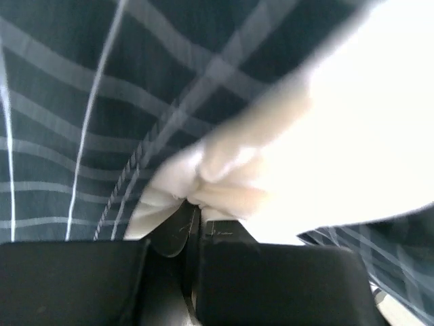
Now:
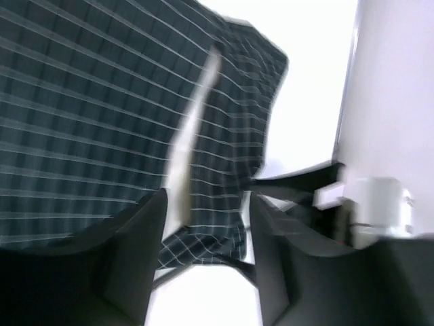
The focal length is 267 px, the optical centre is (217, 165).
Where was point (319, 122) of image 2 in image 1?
out of view
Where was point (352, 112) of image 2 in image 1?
out of view
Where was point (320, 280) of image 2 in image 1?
on the gripper
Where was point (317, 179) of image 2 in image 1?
moved
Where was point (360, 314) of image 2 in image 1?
on the gripper
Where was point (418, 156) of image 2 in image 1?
out of view
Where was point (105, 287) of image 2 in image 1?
on the gripper
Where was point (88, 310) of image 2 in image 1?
on the gripper
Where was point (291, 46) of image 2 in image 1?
out of view
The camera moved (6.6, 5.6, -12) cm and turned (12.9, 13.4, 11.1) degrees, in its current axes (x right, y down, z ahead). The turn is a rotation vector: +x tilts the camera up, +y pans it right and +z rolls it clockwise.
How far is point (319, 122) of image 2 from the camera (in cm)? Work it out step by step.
Same point in image 1: out of view, so can't triangulate
Depth by eye ≈ 64.3 cm
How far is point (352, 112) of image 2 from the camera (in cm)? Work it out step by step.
Same point in image 1: out of view, so can't triangulate
Depth by eye ≈ 75.4 cm
